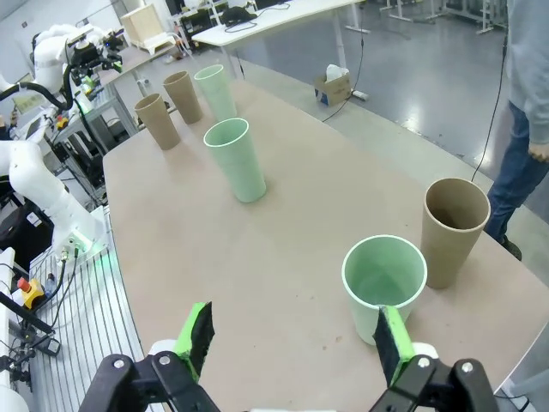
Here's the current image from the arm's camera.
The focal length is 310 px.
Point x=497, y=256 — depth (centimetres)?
41.9
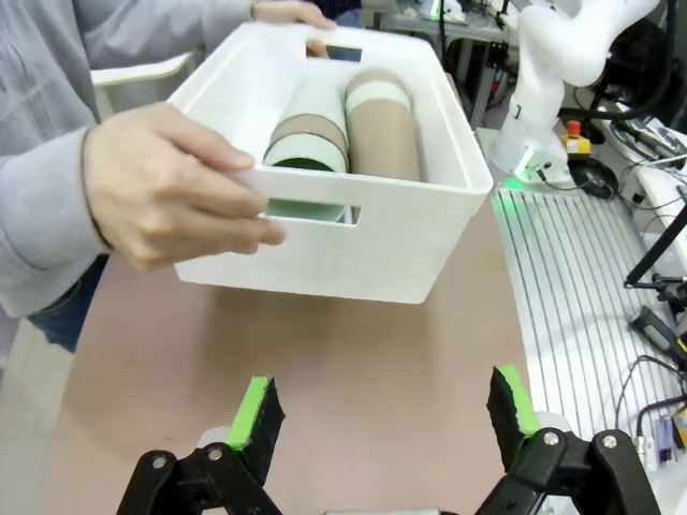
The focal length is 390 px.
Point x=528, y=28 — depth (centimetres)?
62.1
